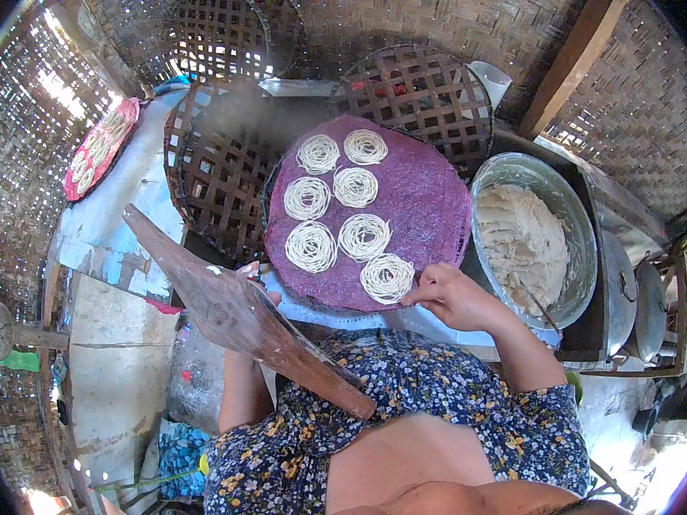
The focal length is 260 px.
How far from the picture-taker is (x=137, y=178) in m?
0.43

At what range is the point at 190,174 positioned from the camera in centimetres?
37.7

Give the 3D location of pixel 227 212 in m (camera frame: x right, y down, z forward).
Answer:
(-0.210, -0.081, 0.440)

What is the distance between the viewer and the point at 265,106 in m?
0.52

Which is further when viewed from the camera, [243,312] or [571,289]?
[571,289]

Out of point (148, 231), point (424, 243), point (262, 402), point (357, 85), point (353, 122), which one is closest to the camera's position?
point (148, 231)

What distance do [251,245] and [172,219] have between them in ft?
0.54

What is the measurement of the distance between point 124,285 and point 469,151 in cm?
80.9

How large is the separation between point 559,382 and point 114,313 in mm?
1368

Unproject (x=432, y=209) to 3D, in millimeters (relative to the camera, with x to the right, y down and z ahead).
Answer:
(151, -82, 424)

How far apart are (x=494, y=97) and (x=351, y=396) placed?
0.68 metres

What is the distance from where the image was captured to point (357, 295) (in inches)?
15.48

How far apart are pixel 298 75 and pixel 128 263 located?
696mm

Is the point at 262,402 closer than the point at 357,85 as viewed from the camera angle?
Yes

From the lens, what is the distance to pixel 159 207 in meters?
0.41

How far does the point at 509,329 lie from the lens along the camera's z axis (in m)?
0.27

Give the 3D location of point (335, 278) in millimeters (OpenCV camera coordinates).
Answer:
(-12, 32, 401)

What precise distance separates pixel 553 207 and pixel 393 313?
0.56 meters

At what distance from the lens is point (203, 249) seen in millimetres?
403

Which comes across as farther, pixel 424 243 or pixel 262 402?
pixel 424 243

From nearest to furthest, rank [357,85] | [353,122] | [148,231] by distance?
[148,231]
[353,122]
[357,85]

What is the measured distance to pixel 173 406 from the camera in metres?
1.13

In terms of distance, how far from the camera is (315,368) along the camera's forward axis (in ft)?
0.71
